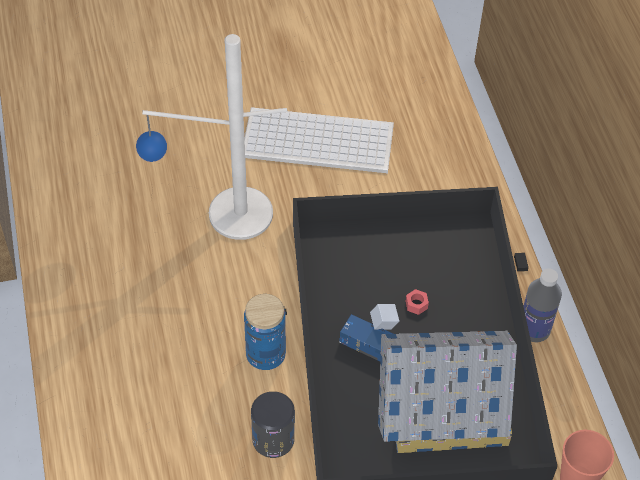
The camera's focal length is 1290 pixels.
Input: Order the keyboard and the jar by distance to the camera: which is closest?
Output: the jar
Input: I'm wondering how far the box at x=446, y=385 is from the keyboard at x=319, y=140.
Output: about 0.71 metres
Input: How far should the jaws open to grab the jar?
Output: about 0.07 metres
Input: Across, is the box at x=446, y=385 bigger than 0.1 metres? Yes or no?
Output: yes
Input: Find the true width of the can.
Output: about 0.07 metres
